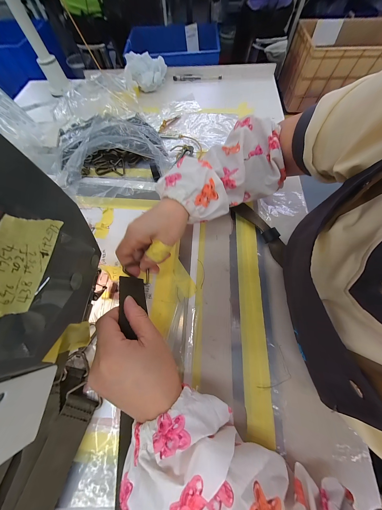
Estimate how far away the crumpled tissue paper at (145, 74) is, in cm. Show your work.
Edges: (124, 72), (166, 72)
Actual size ≈ 12.0 cm
Size in pixels = 166 - 124 = 42 px
Focal length ≈ 160 px
Distance = focal length · actual size / size in pixels = 160 · 12.0 / 42 = 45.7 cm
